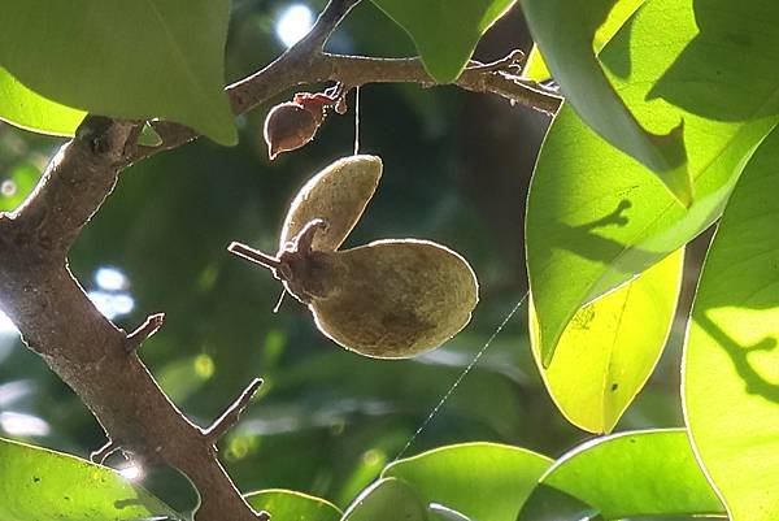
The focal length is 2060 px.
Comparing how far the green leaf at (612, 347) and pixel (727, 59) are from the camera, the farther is the green leaf at (612, 347).
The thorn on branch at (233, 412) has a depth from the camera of 0.360 m.
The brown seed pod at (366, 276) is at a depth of 0.353 m.
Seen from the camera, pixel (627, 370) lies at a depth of 0.410 m.
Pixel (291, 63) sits 0.329 m from the camera.
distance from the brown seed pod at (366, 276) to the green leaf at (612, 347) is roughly 0.076 m
